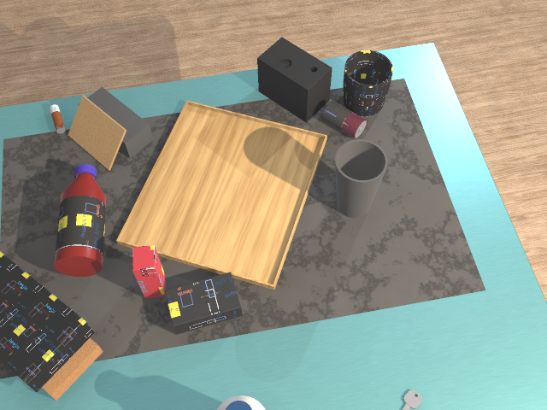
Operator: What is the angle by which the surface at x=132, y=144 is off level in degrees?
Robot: 90
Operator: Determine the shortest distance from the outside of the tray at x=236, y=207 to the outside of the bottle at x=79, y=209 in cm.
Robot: 1.7
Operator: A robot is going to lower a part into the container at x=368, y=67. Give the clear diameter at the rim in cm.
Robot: 6.7
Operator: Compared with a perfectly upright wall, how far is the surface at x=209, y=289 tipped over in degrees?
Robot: 90
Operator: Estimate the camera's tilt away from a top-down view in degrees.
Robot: 31
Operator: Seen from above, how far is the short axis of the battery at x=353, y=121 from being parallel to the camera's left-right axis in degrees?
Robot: 50
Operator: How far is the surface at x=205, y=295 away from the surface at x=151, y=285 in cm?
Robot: 7.1
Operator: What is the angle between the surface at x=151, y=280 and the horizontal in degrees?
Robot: 90
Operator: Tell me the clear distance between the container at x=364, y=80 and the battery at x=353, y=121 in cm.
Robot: 1.1
